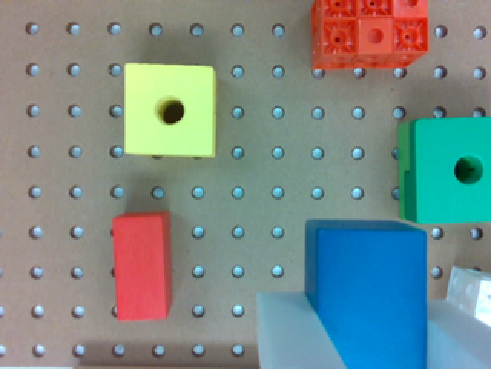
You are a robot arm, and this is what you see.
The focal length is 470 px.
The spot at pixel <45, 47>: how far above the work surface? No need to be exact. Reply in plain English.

It's 0 inches up.

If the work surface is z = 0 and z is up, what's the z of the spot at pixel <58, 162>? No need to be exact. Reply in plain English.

It's 0 inches up.

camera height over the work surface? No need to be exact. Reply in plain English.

The camera is at 12 inches.

